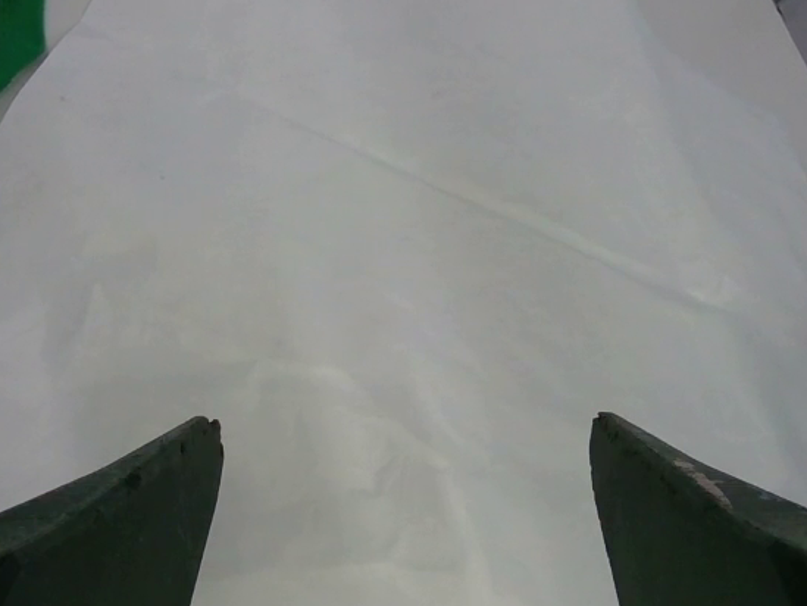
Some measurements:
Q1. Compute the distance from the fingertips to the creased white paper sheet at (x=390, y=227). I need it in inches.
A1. ~9 inches

